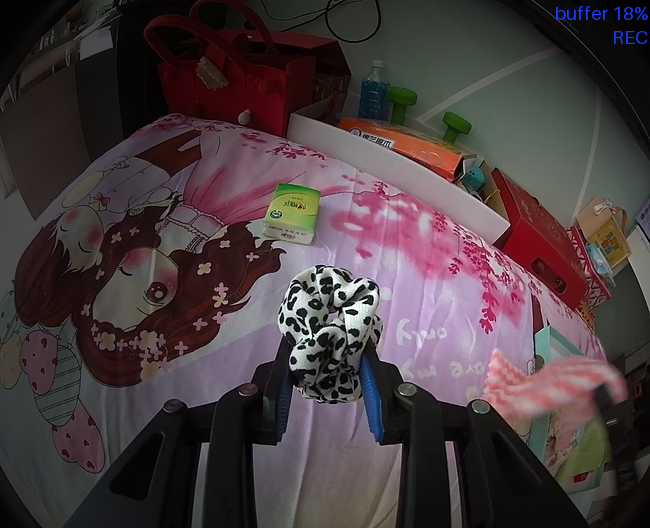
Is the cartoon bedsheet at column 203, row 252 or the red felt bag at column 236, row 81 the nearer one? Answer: the cartoon bedsheet
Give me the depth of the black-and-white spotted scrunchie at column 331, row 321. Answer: 10.4 cm
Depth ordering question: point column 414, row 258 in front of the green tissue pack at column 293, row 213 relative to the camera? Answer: no
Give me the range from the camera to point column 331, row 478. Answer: 13.1 cm
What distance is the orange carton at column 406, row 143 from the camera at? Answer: 34.4 cm
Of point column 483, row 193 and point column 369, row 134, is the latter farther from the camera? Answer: no
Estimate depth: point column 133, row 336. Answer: 14.7 cm
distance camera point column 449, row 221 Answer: 33.7 cm
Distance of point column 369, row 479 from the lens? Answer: 13.5 cm
